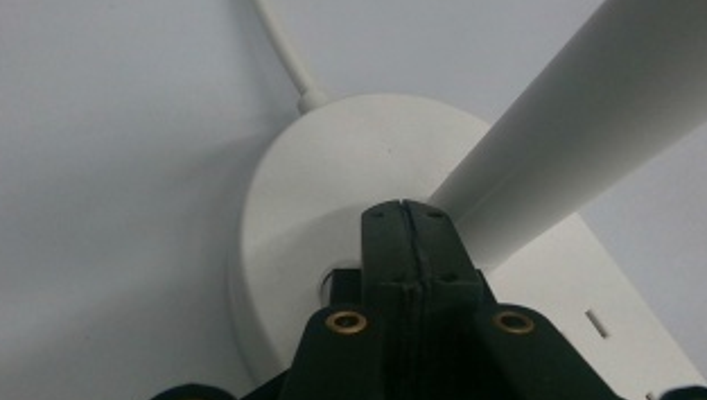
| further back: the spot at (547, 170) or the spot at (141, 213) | spot at (141, 213) |
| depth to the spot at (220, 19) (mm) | 180 |
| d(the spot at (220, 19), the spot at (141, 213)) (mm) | 83 |
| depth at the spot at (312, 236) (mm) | 114 |
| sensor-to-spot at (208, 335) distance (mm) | 126 |
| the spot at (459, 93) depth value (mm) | 202 |
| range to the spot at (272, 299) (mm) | 104 |
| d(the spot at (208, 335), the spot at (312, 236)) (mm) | 40 |
